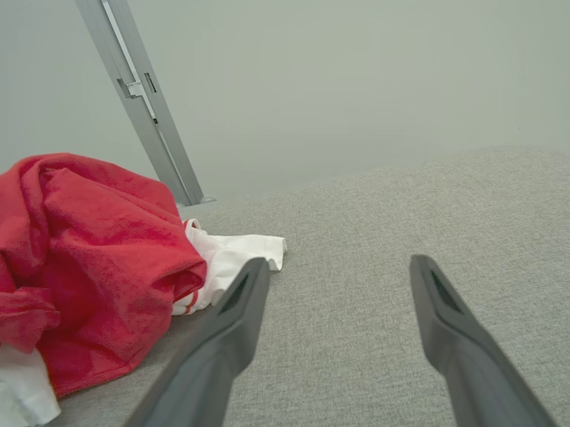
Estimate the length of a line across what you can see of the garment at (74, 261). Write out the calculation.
Actual size ≈ 13.8 cm
Edges: (12, 166), (141, 362)
Apparent size = √((141 − 12)² + (362 − 166)²) = 235 px
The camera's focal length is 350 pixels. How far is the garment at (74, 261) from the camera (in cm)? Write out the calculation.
Distance = focal length × actual size ÷ apparent size = 350 × 13.8 ÷ 235 = 20.6 cm
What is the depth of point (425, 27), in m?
0.65
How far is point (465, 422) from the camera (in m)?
0.07
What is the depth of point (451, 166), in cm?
42.0
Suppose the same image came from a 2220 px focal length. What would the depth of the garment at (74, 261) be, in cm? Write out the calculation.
Distance = focal length × actual size ÷ apparent size = 2220 × 13.8 ÷ 235 = 130.4 cm
